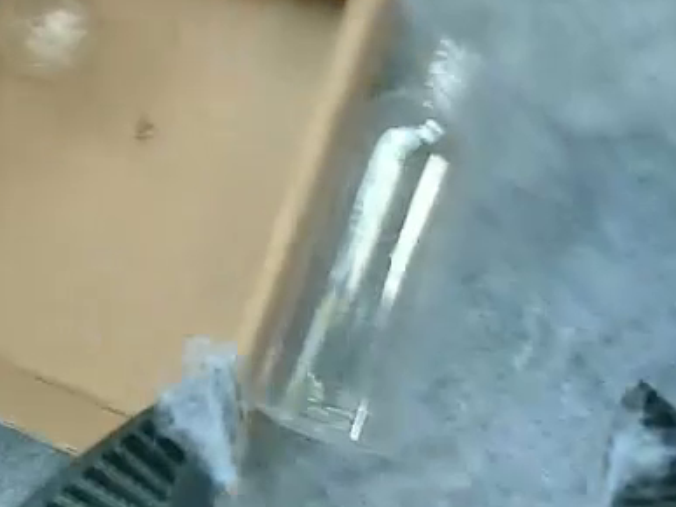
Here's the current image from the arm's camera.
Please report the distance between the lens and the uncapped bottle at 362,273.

I'd say 0.239 metres.

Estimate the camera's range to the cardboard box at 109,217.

Depth: 0.255 metres.

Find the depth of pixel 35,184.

The camera is 0.262 metres from pixel 35,184.

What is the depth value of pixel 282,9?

Somewhere near 0.247 metres.

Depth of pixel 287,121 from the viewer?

Estimated at 0.244 metres.

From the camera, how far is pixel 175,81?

0.253 metres, roughly.

